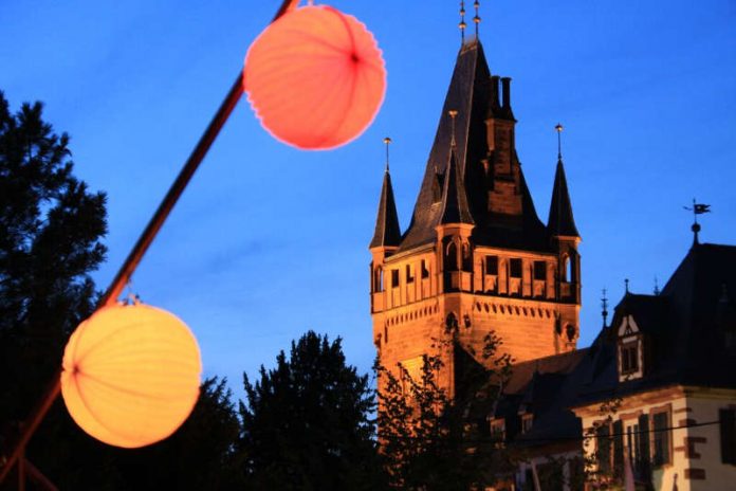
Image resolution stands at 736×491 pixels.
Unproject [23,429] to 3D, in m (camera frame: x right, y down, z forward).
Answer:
(-1.83, 0.97, 9.42)

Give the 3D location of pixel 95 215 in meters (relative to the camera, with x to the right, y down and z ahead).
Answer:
(-5.08, -0.56, 33.16)

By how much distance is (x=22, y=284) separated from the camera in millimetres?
30469

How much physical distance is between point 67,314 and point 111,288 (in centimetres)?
1893

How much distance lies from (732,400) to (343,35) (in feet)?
154

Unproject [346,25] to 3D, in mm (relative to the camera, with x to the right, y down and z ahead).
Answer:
(-101, -1021, 8266)

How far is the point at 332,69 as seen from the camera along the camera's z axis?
820cm

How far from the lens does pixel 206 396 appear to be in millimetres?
29000

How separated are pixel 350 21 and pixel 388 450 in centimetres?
3771

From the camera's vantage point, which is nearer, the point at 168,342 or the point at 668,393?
the point at 168,342

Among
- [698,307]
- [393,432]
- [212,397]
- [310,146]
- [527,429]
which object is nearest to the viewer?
[310,146]

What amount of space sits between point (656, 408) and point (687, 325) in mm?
3004

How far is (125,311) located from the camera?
29.2 ft

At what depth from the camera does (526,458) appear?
161 ft

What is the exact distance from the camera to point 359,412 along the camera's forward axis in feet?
161

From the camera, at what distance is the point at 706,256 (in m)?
57.3

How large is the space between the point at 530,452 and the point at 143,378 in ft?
191

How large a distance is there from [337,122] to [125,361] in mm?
1637

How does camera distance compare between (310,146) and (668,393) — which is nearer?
(310,146)

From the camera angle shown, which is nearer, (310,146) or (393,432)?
(310,146)

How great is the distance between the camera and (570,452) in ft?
212

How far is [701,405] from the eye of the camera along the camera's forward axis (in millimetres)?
53219

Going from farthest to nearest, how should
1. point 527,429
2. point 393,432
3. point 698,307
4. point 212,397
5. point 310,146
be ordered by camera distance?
1. point 527,429
2. point 698,307
3. point 393,432
4. point 212,397
5. point 310,146
